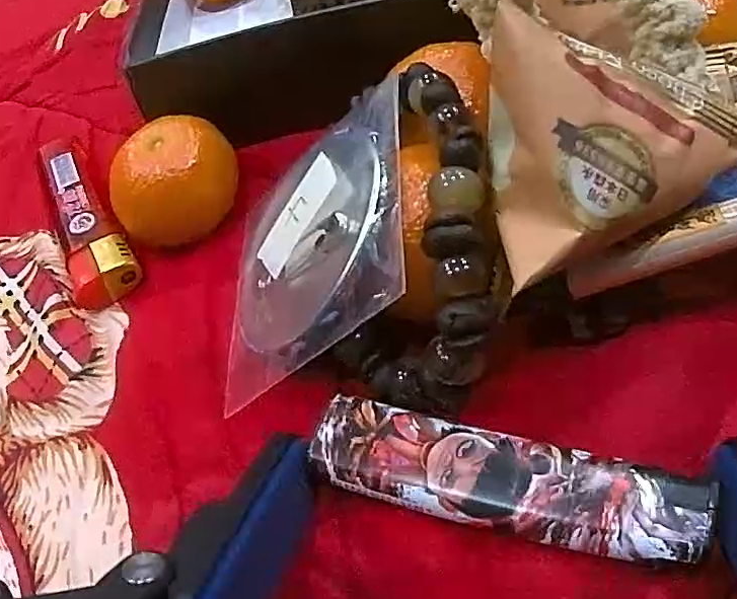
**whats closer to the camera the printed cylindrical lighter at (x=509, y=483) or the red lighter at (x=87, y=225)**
printed cylindrical lighter

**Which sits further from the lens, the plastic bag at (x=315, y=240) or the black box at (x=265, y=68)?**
black box

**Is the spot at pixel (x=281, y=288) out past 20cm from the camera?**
no

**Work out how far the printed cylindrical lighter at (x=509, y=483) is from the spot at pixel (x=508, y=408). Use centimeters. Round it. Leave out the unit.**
2

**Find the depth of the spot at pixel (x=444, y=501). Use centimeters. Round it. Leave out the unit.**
11

